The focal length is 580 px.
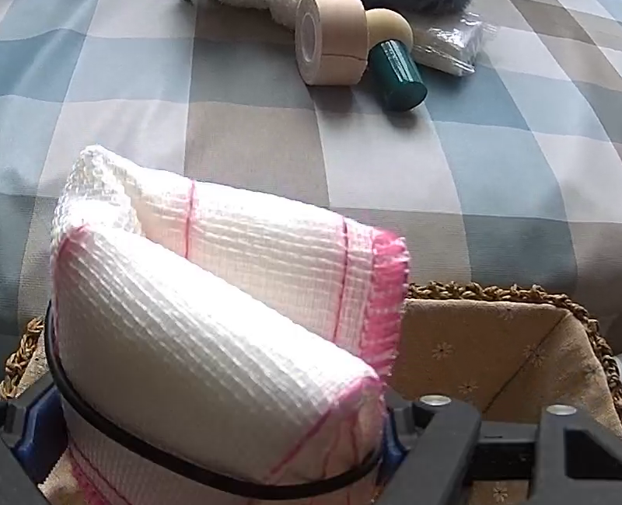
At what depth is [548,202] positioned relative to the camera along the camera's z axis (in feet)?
0.89

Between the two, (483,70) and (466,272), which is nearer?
(466,272)

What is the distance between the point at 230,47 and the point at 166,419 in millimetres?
258

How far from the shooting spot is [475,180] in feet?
0.88

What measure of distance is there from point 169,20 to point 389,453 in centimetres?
29.2

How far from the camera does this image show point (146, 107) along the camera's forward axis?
26.1 centimetres

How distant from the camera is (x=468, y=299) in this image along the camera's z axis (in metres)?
0.23

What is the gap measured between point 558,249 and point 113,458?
0.754ft

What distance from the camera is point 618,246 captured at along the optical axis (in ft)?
0.89

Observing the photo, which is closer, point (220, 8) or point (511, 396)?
point (511, 396)

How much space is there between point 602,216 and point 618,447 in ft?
0.74

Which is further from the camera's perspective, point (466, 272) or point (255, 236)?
point (466, 272)

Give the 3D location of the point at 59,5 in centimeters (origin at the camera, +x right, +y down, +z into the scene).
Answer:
(-15.0, -15.2, 30.8)

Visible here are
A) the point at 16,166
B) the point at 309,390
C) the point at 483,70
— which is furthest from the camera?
the point at 483,70

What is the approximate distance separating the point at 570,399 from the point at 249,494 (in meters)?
0.18

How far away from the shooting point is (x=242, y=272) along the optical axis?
0.332 feet

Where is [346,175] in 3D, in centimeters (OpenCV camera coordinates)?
(1.6, -3.4, 25.5)

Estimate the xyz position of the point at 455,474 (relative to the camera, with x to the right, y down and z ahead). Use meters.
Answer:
(0.021, 0.031, 0.077)

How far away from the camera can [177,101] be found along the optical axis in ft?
0.88

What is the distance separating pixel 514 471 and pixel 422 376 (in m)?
0.15

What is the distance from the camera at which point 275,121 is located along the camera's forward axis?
0.883ft

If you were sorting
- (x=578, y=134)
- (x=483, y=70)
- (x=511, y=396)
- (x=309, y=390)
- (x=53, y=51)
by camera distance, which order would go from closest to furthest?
(x=309, y=390) < (x=511, y=396) < (x=53, y=51) < (x=578, y=134) < (x=483, y=70)

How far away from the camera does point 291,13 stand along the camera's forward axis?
0.982 ft
